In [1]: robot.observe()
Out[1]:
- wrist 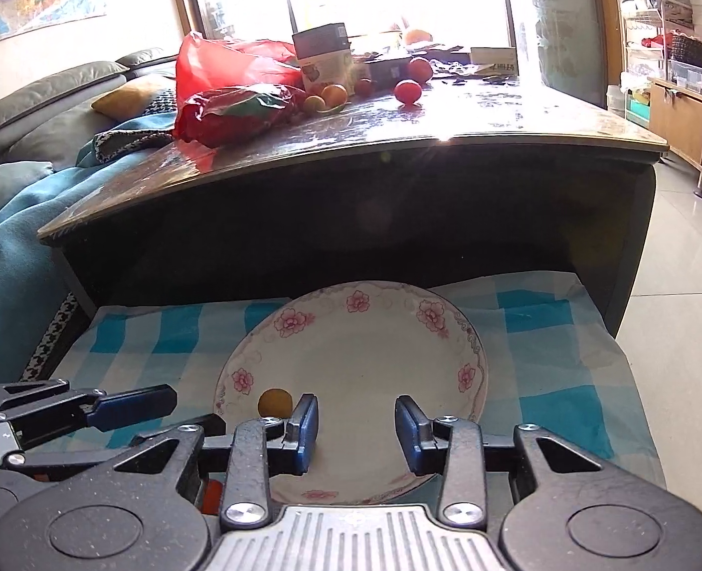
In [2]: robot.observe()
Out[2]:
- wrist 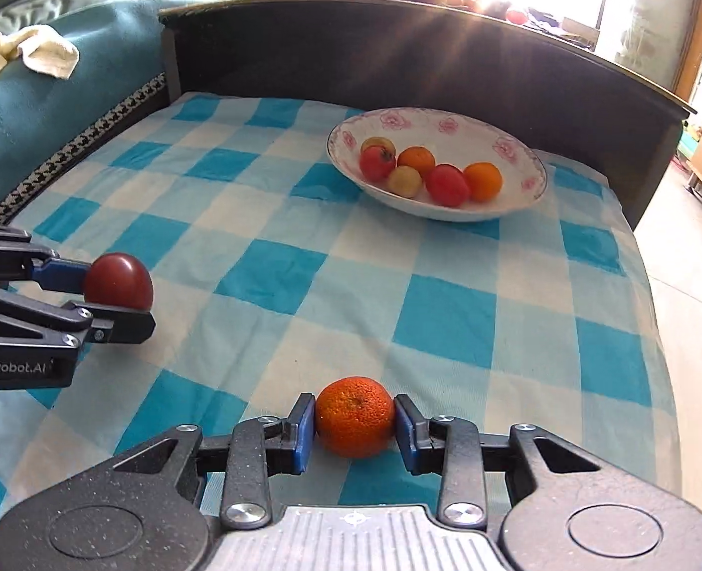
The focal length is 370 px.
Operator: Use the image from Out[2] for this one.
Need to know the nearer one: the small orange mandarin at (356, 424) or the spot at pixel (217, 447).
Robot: The spot at pixel (217, 447)
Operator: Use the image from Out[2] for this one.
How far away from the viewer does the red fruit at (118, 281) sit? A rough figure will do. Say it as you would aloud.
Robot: Six inches
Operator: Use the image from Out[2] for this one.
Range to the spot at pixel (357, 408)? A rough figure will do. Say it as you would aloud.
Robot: Five inches
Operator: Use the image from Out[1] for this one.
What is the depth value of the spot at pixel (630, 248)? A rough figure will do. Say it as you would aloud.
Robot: Ten inches
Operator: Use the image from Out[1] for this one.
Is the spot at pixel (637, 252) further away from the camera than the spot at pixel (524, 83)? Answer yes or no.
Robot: No
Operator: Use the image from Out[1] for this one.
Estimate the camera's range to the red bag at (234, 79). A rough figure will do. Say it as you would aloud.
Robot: Twenty inches
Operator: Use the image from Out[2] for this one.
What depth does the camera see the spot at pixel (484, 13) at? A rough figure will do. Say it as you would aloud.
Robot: Twenty inches
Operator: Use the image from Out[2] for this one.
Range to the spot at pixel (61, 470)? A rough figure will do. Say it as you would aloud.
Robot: Five inches
